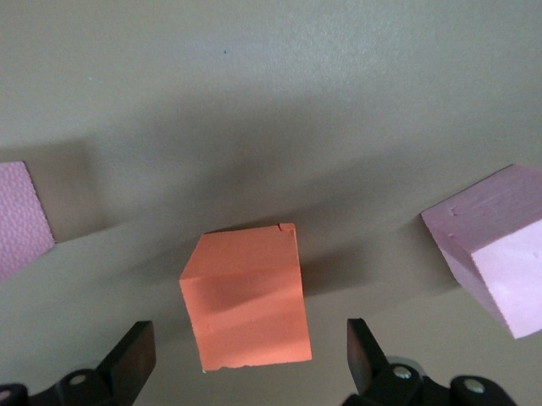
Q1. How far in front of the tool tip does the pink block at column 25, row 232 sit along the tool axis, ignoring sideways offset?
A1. I'd say 4.3 cm.

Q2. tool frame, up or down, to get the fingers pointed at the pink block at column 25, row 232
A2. Shift up.

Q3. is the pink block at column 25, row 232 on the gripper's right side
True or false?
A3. false

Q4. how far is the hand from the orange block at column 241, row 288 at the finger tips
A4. Around 1.8 cm to the orange block at column 241, row 288.

